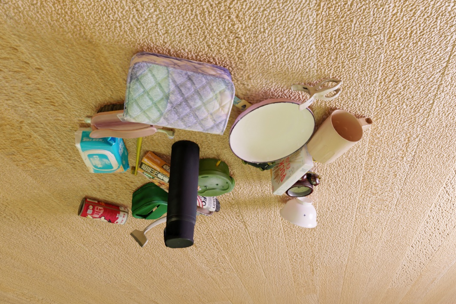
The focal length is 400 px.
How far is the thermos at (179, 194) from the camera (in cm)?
90.6
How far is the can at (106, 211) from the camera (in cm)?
117.7
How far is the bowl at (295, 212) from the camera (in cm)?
119.0
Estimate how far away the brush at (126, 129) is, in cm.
81.4
